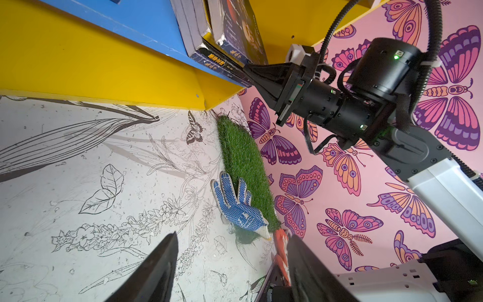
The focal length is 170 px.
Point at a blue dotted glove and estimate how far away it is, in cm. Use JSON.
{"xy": [237, 206], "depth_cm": 41.0}
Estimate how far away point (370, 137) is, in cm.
23.9
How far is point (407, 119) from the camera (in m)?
0.21
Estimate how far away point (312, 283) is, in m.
0.07
